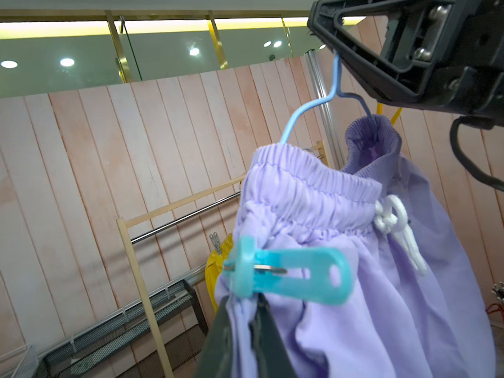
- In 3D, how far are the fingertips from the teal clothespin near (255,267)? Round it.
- 2cm
